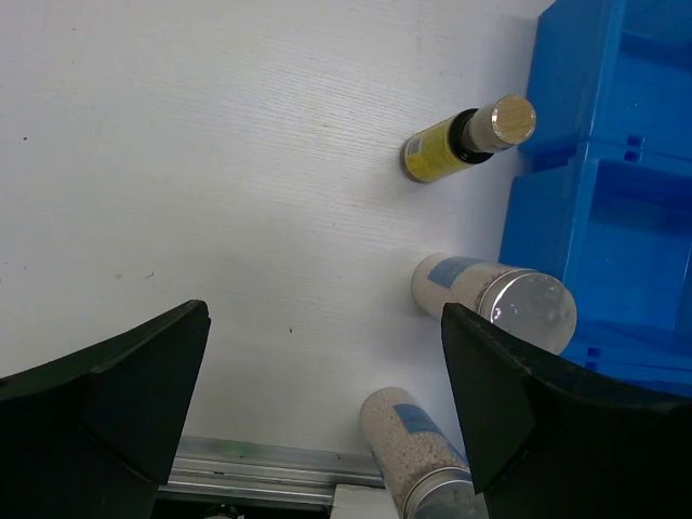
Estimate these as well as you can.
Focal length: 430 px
viewer distance to the brown bottle at <467, 142>: 27.3 centimetres
nearer the camera, the spot at <291, 28> or the spot at <152, 400>: The spot at <152, 400>
3D distance between the brown bottle at <467, 142> and the spot at <483, 169>: 13.3 centimetres
the spot at <294, 404> / the spot at <291, 28> distance: 33.2 centimetres
